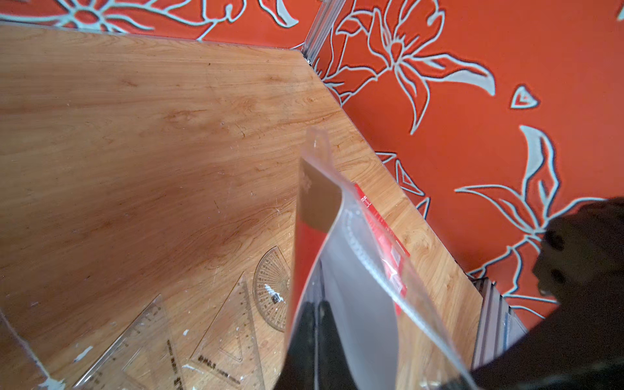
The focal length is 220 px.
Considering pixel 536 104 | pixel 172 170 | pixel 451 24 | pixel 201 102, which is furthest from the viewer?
pixel 451 24

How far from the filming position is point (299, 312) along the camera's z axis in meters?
0.086

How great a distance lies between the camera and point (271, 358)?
0.756 ft

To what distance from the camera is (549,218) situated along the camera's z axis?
0.423 meters

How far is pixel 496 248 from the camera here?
1.635 feet

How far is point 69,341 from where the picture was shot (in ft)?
0.554

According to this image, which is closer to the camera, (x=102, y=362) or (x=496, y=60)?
(x=102, y=362)

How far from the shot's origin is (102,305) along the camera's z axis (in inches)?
7.34

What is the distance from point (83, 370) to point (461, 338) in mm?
497

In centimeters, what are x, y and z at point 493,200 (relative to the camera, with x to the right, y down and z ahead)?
(38.4, 2.4, 47.3)

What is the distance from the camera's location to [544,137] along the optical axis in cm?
39.2

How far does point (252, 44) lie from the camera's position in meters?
0.509

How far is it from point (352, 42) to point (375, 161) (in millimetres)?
296

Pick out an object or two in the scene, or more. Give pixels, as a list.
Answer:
- pouch (354, 270)

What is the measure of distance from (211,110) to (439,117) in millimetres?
465

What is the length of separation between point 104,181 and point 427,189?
60.3 cm

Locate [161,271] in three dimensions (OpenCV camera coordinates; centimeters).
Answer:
(-15.4, 7.7, 21.7)

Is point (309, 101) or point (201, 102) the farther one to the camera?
point (309, 101)
